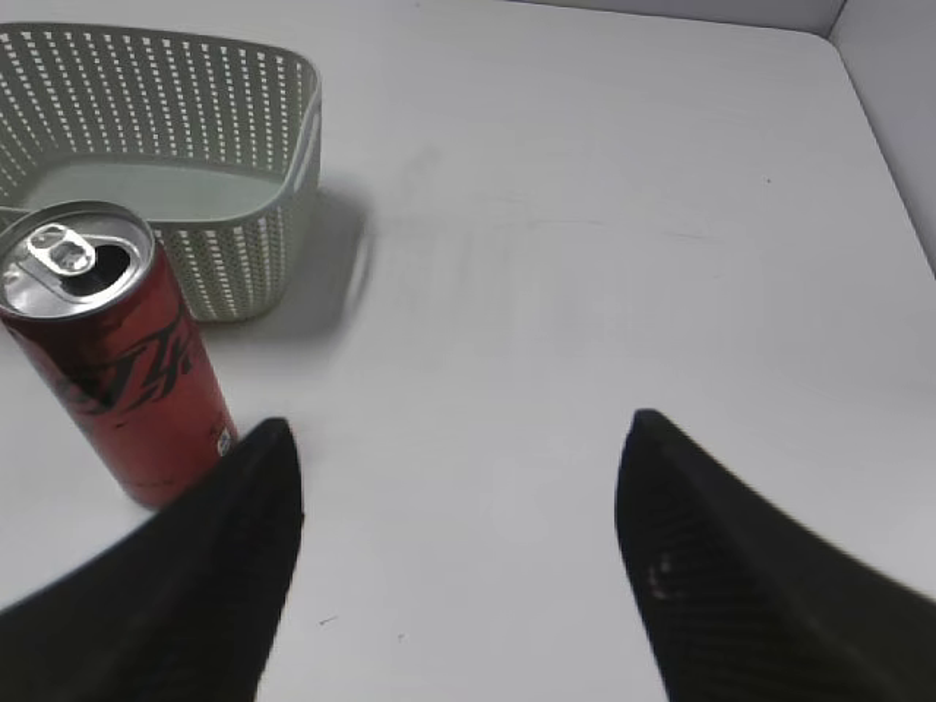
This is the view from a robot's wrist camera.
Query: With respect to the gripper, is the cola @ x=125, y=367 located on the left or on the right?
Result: Hmm, left.
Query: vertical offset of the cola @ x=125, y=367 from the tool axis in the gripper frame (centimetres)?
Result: You'd move 4.3 centimetres down.
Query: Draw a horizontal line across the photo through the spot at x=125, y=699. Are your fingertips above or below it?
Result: In the photo, the fingertips are above the spot at x=125, y=699.
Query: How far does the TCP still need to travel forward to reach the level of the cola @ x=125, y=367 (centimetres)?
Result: 12.4 centimetres forward.
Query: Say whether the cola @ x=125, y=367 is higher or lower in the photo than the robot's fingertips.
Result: In the photo, the cola @ x=125, y=367 appears higher than the robot's fingertips.
